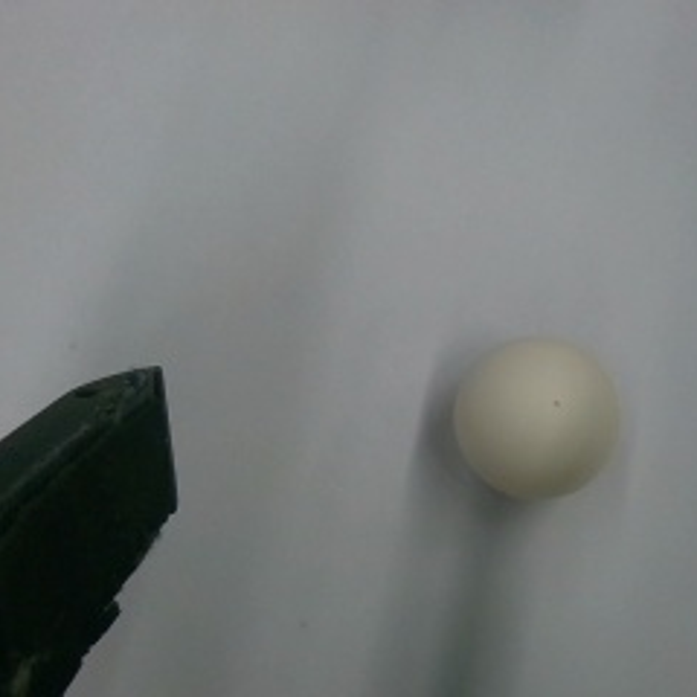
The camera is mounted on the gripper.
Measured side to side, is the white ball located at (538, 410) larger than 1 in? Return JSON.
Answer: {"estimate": true}
